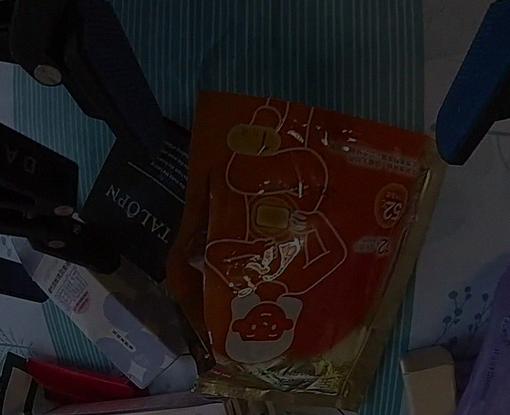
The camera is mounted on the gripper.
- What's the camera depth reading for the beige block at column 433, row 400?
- Looking through the camera, the beige block at column 433, row 400 is about 16.6 cm away.
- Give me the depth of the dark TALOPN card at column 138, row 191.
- The dark TALOPN card at column 138, row 191 lies at roughly 20.0 cm from the camera.
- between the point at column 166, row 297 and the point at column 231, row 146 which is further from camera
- Measured from the camera, the farther of the point at column 166, row 297 and the point at column 231, row 146 is the point at column 166, row 297.
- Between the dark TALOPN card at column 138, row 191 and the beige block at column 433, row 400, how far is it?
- Measured in 3D, the distance from the beige block at column 433, row 400 to the dark TALOPN card at column 138, row 191 is 18.1 cm.
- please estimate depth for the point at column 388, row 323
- The depth of the point at column 388, row 323 is 19.6 cm.
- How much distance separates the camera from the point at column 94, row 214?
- The distance from the camera to the point at column 94, row 214 is 20.6 cm.
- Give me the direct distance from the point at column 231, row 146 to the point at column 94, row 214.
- From the point at column 231, row 146 to the point at column 94, row 214 it is 9.1 cm.
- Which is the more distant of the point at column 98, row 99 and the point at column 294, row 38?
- Ranking the point at column 98, row 99 and the point at column 294, row 38 by depth, the farther comes out as the point at column 294, row 38.
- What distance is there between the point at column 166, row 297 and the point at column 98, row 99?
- In the real scene, the point at column 166, row 297 and the point at column 98, row 99 are separated by 12.9 cm, point to point.
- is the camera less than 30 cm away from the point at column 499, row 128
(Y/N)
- Y
